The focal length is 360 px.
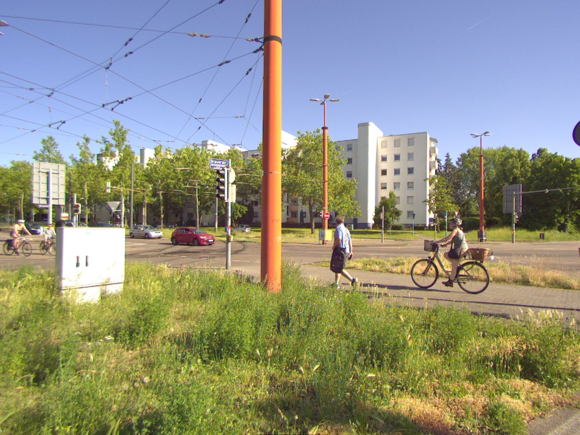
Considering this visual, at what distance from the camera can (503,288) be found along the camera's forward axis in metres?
8.48

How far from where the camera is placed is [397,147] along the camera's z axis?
7176 cm

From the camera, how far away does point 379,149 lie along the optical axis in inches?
2897

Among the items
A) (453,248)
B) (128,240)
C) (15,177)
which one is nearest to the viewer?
(453,248)

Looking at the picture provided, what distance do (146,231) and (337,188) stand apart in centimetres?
3184

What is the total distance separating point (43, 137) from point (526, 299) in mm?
65702

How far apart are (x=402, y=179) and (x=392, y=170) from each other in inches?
266

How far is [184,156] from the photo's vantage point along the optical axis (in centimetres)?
5409

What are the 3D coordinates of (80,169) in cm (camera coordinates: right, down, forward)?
(-3021, -669, 5155)

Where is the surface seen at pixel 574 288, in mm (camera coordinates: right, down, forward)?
(6963, 1656, 8705)

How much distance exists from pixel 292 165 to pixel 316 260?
42.0 metres

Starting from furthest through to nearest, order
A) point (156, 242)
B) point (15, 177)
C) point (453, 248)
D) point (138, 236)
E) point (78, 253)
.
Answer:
point (15, 177) → point (138, 236) → point (156, 242) → point (453, 248) → point (78, 253)

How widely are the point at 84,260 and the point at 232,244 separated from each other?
66.5 feet

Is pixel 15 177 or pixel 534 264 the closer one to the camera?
pixel 534 264

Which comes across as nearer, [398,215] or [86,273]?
[86,273]

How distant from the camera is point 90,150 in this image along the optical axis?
169 ft

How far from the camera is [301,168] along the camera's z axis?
5234 cm

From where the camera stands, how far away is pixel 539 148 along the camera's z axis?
76.5 metres

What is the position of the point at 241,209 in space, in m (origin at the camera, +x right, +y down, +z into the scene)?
(-10.26, -1.64, 76.26)

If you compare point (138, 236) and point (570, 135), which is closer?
point (570, 135)

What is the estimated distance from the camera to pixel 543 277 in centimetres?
971

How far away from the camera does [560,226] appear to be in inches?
2340

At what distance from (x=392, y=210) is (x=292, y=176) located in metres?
18.5
